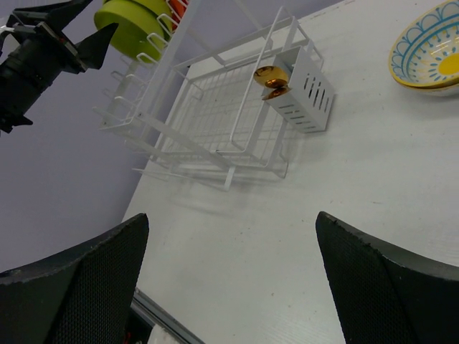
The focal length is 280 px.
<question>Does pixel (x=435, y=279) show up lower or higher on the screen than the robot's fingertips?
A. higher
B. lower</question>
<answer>B</answer>
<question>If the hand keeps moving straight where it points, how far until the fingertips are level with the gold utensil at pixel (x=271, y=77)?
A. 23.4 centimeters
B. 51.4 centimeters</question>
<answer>A</answer>
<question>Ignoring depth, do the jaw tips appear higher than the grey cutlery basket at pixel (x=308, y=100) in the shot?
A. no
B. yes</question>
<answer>A</answer>
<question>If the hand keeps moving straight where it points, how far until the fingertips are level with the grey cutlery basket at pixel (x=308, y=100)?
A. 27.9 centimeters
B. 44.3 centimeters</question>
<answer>A</answer>
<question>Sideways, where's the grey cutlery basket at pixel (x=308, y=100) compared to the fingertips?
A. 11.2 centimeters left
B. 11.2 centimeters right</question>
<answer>B</answer>
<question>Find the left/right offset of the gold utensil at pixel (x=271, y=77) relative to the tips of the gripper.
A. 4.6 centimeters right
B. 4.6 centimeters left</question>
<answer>A</answer>
